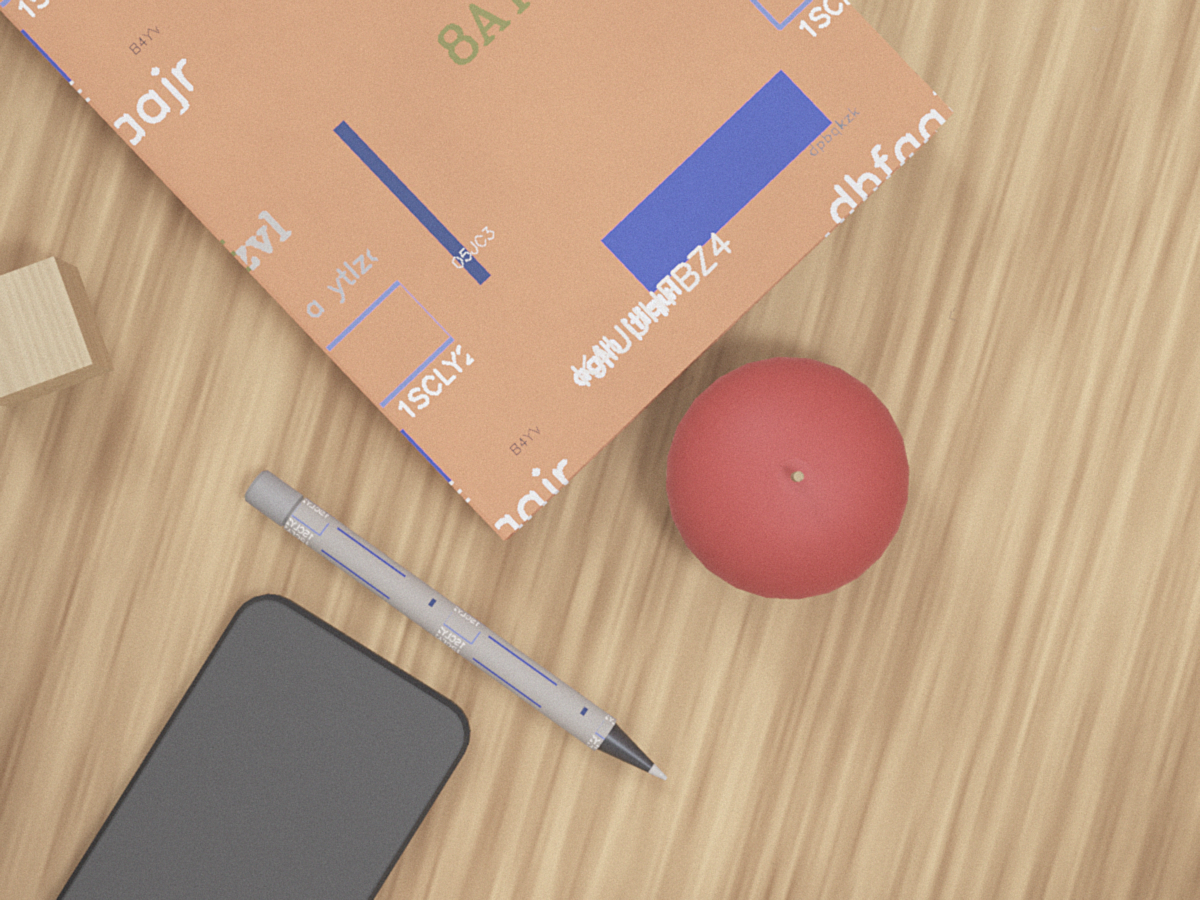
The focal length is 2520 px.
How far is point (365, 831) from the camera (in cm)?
67.8
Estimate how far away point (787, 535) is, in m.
0.632
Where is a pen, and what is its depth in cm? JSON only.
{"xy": [444, 620], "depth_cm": 67.7}
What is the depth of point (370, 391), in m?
0.654
